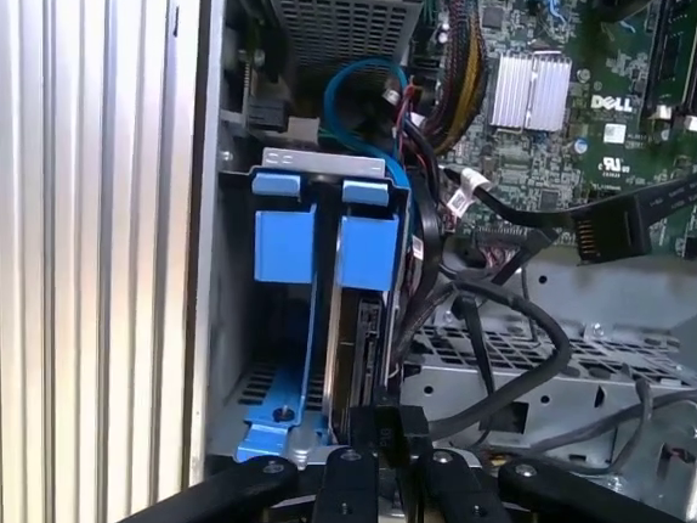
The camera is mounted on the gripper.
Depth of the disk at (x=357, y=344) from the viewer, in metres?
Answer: 0.186 metres.
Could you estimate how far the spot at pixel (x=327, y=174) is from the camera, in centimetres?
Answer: 17.5 centimetres.
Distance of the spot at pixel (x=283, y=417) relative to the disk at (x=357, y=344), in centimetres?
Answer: 5.6 centimetres.
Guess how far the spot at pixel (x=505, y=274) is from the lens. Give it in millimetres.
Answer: 305 millimetres.
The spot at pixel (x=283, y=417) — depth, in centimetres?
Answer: 21.2 centimetres.
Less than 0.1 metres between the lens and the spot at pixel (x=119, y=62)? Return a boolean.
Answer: False
